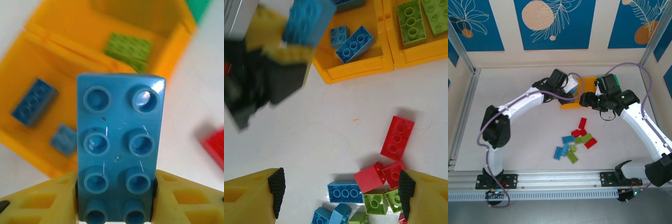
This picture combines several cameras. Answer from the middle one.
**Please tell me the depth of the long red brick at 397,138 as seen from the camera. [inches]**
10.8 in

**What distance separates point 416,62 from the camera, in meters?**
0.255 m

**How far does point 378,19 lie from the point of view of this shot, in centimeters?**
23.6 cm

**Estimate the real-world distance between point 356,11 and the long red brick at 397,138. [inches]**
9.2 in

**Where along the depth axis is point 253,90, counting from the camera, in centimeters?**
14.7 cm

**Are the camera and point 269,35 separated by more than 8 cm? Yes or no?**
Yes

